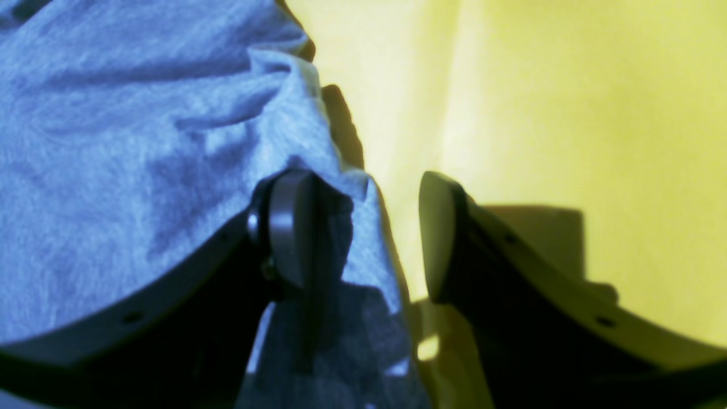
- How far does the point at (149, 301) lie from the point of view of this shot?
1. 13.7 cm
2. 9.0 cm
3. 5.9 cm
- 3
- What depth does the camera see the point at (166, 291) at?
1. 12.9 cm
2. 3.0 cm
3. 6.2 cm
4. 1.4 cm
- 3
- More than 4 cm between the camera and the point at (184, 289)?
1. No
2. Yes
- 2
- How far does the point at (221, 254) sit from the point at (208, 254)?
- 0.3 cm
